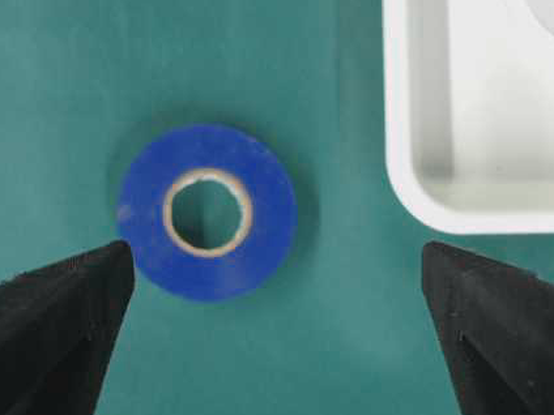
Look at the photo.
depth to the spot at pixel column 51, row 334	0.112 meters
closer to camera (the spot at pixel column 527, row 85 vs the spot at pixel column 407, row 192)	The spot at pixel column 407, row 192
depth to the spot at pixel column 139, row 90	0.369 meters
